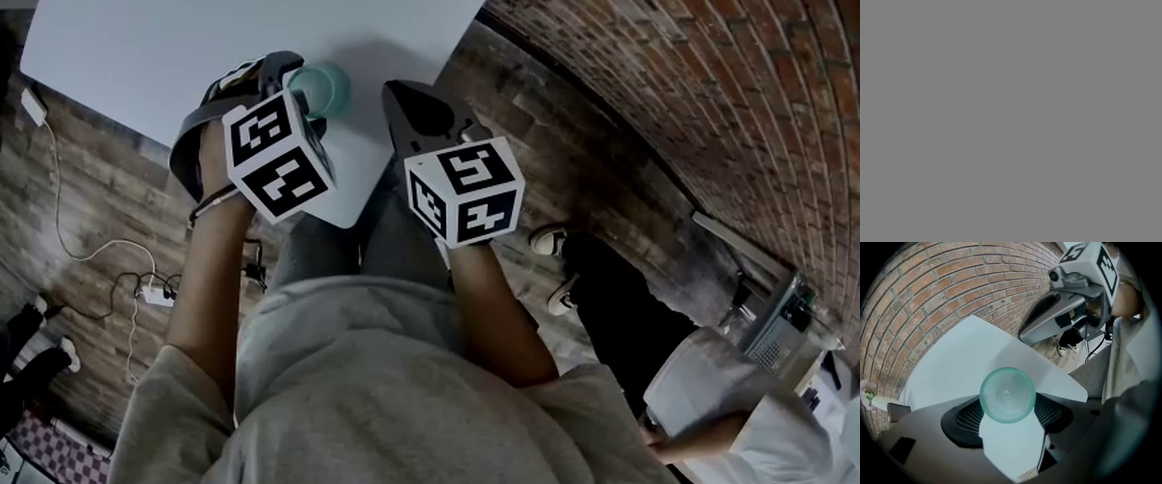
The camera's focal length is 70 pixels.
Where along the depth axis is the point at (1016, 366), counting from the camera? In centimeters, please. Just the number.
18.2
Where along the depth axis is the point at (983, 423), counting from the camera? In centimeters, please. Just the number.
12.6
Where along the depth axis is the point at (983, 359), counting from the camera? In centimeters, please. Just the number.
20.1
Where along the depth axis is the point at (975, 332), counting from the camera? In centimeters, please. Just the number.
25.7
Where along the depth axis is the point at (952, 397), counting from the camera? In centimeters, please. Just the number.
15.3
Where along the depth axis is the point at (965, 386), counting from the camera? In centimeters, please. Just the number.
16.8
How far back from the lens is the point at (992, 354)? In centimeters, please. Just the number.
20.6
